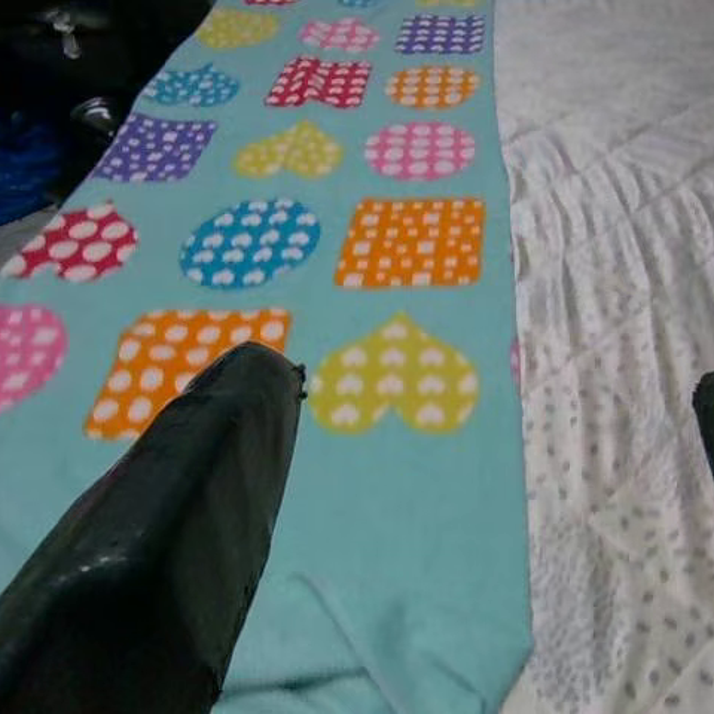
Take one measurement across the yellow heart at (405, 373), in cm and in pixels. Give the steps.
Physical span ≈ 12.4 cm
Edges: (317, 373), (475, 373)
Span in pixels = 475 - 317 = 158 px
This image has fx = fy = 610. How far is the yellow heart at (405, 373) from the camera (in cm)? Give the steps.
Depth = focal length * physical span / span in pixels = 610 * 12.4 / 158 = 47.9 cm
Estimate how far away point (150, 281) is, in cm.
56.2
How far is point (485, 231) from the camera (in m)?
0.60
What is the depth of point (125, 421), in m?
0.45
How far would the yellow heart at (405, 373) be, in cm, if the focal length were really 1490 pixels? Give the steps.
Depth = focal length * physical span / span in pixels = 1490 * 12.4 / 158 = 116.9 cm
